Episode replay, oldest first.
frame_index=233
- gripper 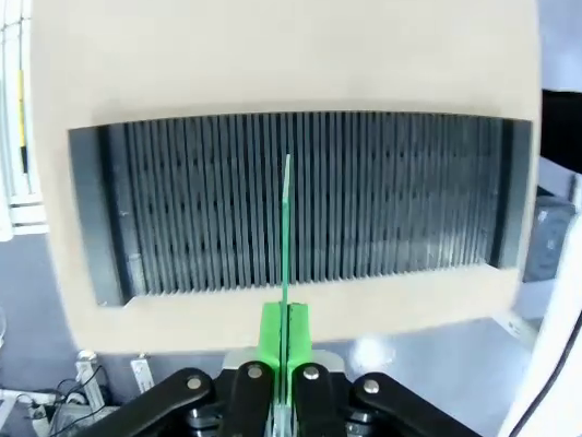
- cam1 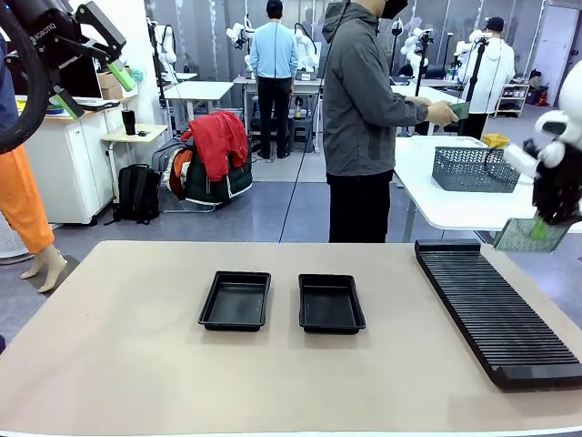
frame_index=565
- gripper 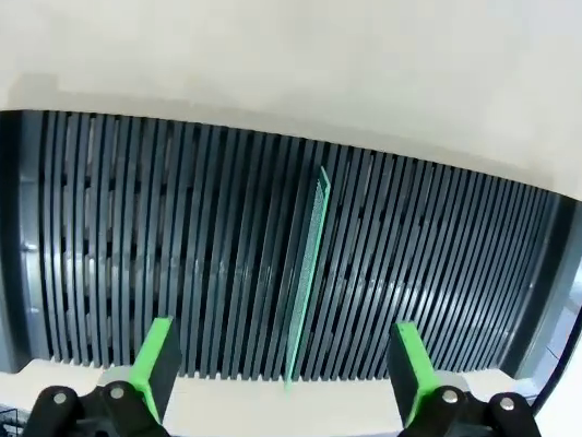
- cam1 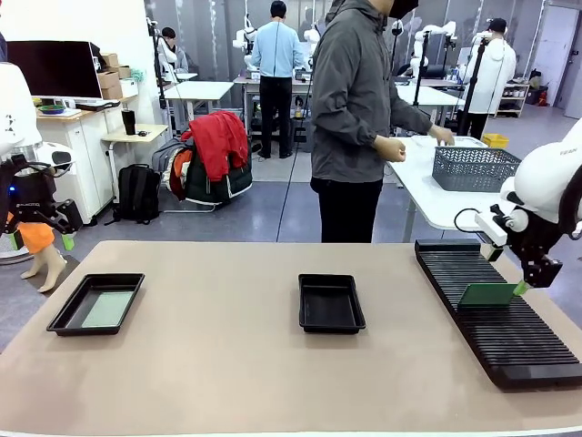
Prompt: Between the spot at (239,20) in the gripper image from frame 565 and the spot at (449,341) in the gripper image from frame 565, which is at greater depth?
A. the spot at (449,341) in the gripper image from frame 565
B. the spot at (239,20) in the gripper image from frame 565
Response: A

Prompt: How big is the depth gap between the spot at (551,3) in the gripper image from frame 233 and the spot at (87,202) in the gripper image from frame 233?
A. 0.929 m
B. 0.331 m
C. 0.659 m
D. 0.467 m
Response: A

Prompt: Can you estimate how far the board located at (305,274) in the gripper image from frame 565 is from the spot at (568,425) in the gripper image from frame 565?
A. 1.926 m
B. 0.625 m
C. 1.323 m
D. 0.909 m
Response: B

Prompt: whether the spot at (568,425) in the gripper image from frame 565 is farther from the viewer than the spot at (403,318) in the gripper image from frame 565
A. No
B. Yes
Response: B

